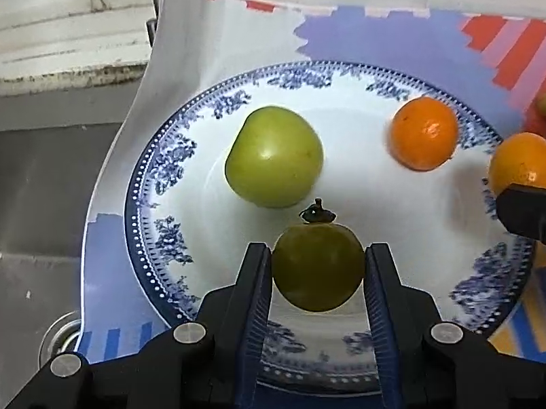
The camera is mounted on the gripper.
1. When the pale green fruit at 274,161 is moved to the small orange fruit at 425,125, does it go right or left in the photo?
Right
2. Does the small orange fruit at 425,125 span less than 9 centimetres in width? Write 1 for yes and 0 for no.
1
3. With fingers that open to 2 centimetres, is the pale green fruit at 274,161 narrow enough for the gripper to close around it? Write 1 for yes and 0 for no.
0
